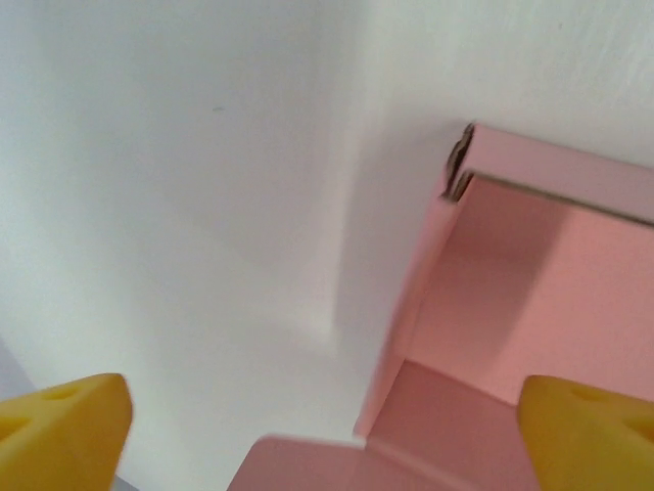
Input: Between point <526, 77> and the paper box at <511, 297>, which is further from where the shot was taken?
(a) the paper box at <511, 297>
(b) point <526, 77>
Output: a
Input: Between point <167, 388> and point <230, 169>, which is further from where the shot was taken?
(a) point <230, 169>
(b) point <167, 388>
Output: b
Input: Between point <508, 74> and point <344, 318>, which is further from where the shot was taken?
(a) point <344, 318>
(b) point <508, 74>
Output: a
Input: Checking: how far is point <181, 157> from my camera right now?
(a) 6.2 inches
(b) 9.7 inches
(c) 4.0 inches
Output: a
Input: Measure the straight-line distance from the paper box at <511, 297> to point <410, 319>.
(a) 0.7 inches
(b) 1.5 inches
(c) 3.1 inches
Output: b
